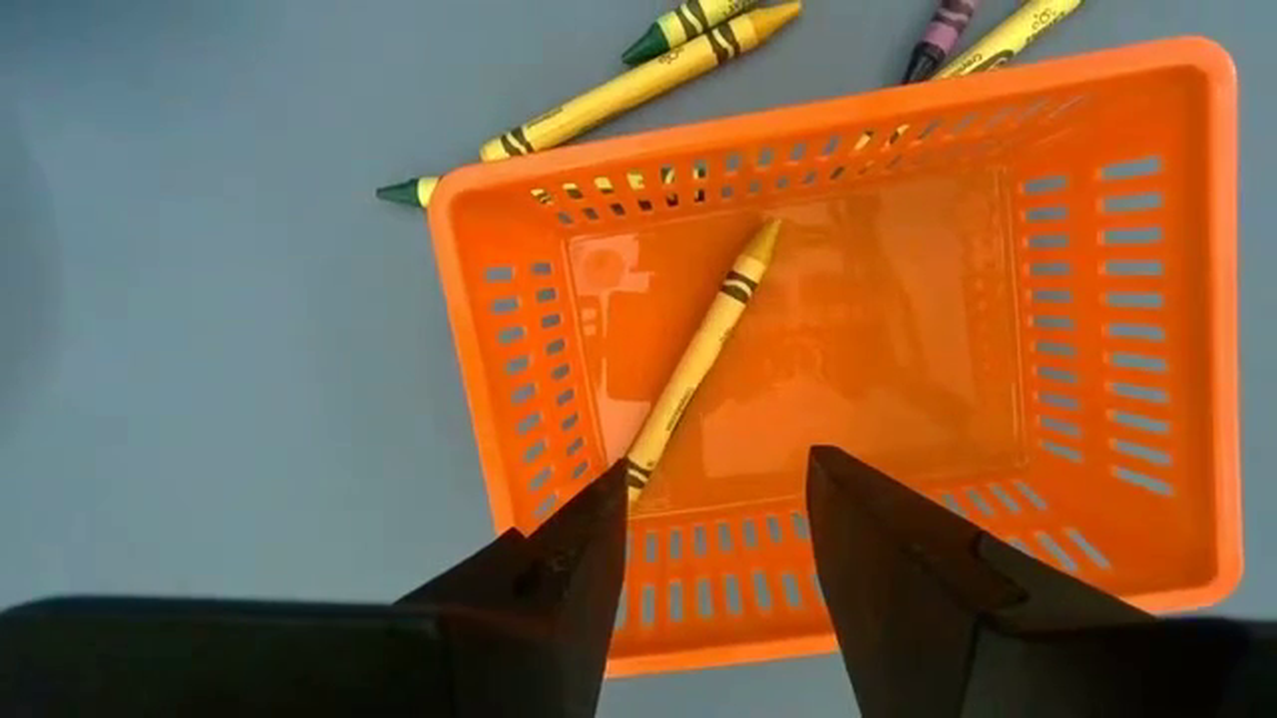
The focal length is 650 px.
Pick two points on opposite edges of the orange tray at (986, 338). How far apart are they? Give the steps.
True span ≈ 14.4 cm
Opposite edges: (479, 445), (1233, 314)
Span in the image = √((1233 - 479)² + (445 - 314)²) = 765 px
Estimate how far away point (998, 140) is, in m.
0.15
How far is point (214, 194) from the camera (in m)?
0.19
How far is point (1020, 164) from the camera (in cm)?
16.6
